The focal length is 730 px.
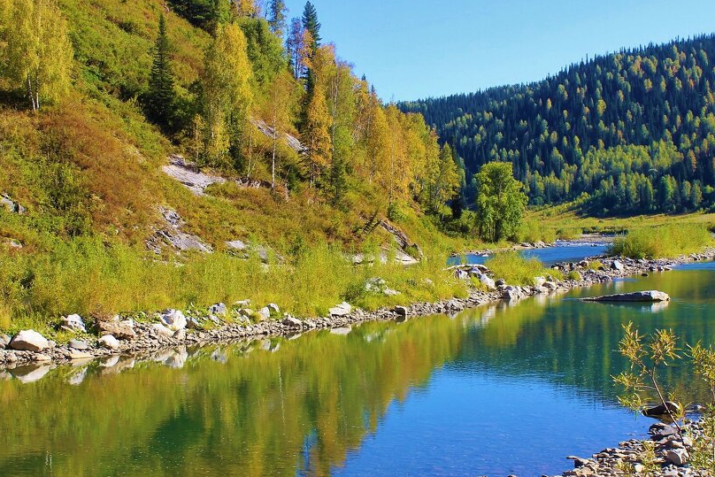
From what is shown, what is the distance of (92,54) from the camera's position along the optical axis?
206ft

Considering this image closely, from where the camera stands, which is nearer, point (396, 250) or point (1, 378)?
point (1, 378)

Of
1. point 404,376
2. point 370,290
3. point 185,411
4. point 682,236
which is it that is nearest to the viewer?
point 185,411

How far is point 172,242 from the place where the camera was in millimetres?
45175

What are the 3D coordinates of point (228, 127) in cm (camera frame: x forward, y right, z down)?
(6085, -1085, -926)

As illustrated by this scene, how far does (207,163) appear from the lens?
194 feet

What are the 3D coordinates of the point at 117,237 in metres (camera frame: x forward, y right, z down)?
(41.90, -14.13, -0.06)

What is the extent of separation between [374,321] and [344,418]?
1894 cm

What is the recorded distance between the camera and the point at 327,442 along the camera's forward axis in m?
16.2

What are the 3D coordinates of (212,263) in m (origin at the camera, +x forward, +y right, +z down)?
(34.62, -7.00, 1.20)

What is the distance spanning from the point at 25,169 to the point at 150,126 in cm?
1542

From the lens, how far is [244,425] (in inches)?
698

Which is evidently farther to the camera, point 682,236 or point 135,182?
point 682,236

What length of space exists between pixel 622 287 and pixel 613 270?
11.9m

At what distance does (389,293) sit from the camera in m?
41.7

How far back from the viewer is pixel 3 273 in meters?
27.3

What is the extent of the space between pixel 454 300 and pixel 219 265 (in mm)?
15675

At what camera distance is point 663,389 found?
20438 mm

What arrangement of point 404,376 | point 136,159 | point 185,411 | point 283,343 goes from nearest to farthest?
point 185,411 → point 404,376 → point 283,343 → point 136,159

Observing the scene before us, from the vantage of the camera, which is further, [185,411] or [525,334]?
[525,334]

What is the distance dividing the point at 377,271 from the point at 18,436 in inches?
1133

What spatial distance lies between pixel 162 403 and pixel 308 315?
1624cm

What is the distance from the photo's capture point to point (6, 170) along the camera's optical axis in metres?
43.2
